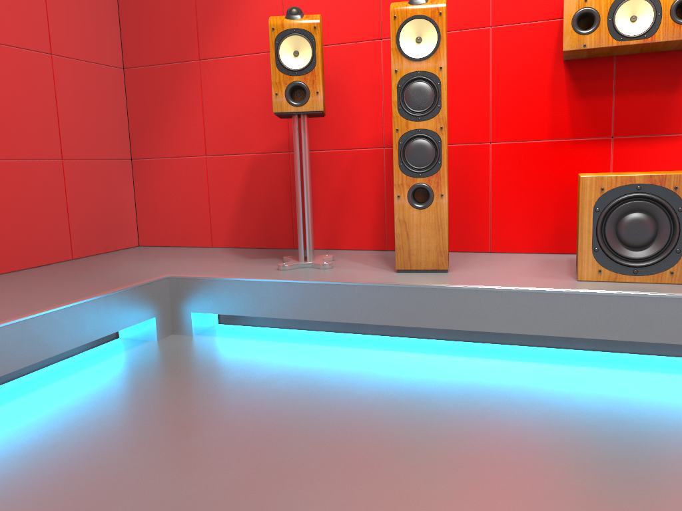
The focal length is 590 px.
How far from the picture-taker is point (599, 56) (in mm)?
2446

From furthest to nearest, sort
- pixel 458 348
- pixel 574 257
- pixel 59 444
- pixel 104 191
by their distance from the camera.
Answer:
pixel 104 191
pixel 574 257
pixel 458 348
pixel 59 444

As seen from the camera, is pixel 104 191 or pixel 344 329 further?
pixel 104 191

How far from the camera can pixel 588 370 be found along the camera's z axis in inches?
74.1

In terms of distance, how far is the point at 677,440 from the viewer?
1.40m

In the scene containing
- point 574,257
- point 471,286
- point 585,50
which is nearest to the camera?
point 471,286

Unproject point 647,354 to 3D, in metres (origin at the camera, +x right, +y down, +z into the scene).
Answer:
(1.04, 0.34, 2.01)

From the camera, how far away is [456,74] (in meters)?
2.66

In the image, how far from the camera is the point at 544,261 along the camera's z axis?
8.07 feet

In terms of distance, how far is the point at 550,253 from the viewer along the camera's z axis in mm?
2640

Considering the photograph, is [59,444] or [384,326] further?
[384,326]

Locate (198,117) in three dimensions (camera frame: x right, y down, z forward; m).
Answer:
(-0.76, -0.74, 3.17)

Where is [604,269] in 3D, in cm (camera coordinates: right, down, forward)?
(89, 5, 200)

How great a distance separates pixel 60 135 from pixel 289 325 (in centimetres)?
151

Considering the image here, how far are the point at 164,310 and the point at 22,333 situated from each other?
673 mm

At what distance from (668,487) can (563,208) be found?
157cm

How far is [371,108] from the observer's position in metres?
2.83

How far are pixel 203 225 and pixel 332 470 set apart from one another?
218 centimetres

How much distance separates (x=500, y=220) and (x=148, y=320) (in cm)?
159

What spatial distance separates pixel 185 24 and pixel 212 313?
65.1 inches

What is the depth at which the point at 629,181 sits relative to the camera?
1.93 metres

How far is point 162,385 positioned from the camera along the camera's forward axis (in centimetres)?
188
